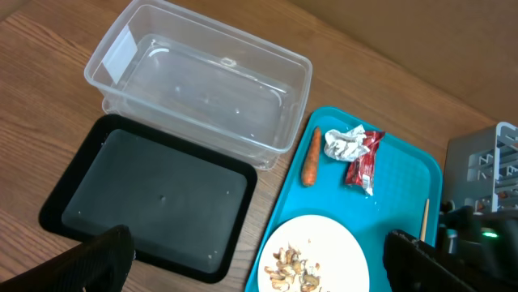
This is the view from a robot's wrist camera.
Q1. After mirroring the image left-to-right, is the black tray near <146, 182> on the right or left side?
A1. right

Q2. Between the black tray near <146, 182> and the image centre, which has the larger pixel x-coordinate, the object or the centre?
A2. the centre

